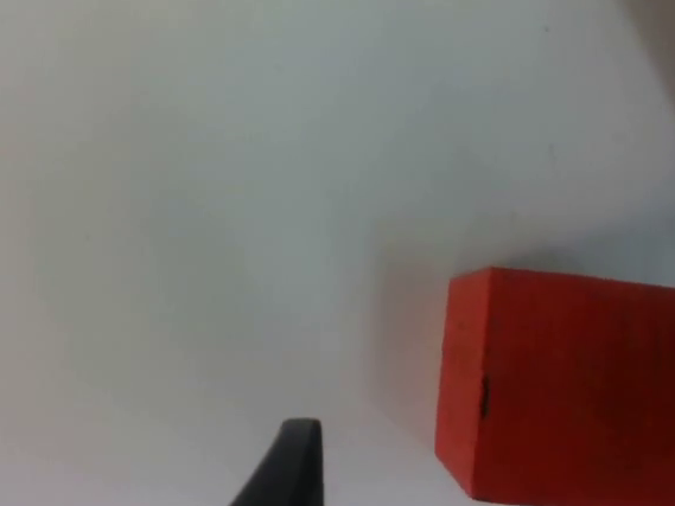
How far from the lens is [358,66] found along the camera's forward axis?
212 millimetres

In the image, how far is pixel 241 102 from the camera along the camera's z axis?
0.689 feet

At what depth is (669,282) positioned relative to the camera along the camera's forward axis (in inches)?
8.07

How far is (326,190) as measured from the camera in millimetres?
207

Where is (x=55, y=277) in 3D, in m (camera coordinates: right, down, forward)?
(-0.078, 0.007, 0.204)

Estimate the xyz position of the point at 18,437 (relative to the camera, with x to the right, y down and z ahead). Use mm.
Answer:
(-87, 50, 199)

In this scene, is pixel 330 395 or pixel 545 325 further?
pixel 330 395

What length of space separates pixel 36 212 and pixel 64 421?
0.058 meters

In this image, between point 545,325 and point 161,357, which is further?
point 161,357

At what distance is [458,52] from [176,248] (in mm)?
99

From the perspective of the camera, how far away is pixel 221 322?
0.666 ft

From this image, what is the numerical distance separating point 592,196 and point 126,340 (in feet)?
0.450

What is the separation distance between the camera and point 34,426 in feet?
0.654

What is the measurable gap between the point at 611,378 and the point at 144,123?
0.462 feet

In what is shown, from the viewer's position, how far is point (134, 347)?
0.202 metres

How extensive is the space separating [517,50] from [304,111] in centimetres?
6.4

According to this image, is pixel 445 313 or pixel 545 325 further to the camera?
pixel 445 313

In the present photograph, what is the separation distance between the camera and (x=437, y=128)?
21.0 cm

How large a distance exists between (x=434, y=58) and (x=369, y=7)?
2.4 cm

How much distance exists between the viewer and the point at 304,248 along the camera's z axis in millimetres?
205

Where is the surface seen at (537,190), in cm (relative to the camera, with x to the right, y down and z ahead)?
(5.7, -1.8, 20.8)
